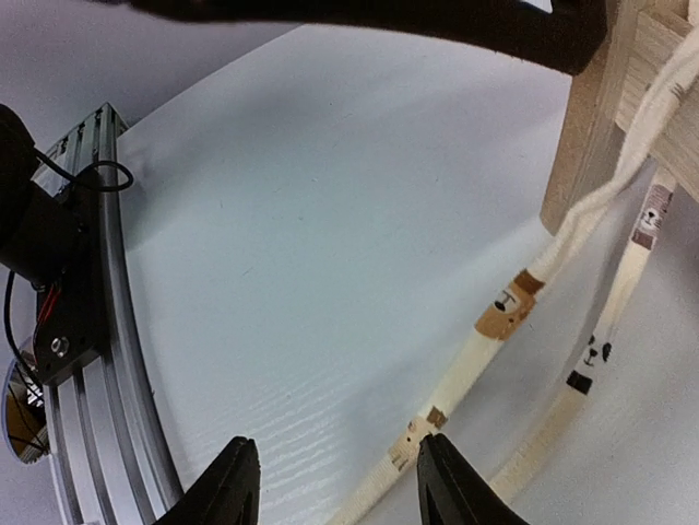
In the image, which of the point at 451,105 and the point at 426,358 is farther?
the point at 451,105

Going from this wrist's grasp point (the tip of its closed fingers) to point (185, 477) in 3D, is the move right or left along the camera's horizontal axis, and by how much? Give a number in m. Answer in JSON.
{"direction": "left", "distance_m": 0.080}

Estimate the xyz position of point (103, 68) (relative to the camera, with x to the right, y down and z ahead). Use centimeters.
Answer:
(-25.4, -20.7, 30.7)

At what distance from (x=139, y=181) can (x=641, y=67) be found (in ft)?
1.12

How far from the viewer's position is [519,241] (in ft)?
0.58

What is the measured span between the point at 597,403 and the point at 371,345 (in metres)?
0.11

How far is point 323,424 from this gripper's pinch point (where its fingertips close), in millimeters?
70

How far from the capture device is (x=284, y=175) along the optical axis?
0.24 m

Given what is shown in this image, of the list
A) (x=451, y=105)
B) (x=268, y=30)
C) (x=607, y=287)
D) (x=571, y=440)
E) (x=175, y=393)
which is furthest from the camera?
(x=268, y=30)

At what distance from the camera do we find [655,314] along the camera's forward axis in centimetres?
13.9

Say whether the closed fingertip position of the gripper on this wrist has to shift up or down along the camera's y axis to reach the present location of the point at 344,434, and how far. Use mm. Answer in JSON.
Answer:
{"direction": "down", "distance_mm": 24}

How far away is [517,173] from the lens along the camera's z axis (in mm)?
197

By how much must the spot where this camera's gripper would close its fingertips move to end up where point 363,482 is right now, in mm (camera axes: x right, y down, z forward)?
(10, 42, 49)

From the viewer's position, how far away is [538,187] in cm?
18.9

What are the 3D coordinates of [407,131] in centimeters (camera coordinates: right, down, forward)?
(4.3, -8.6, 23.3)

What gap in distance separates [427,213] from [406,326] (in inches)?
2.54

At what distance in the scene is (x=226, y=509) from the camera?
0.07 meters

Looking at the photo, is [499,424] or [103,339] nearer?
[499,424]

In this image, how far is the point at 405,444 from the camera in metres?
0.14

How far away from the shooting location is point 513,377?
0.485 feet

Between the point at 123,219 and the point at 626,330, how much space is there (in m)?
0.34

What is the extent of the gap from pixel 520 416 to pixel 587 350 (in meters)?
0.04

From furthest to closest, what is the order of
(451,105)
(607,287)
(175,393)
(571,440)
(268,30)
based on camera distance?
(268,30), (451,105), (175,393), (607,287), (571,440)

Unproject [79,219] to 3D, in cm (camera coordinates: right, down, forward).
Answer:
(-20.5, -3.4, 24.2)

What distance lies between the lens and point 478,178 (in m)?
0.20

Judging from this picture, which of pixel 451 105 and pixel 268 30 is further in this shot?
pixel 268 30

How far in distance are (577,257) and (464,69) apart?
6.82 inches
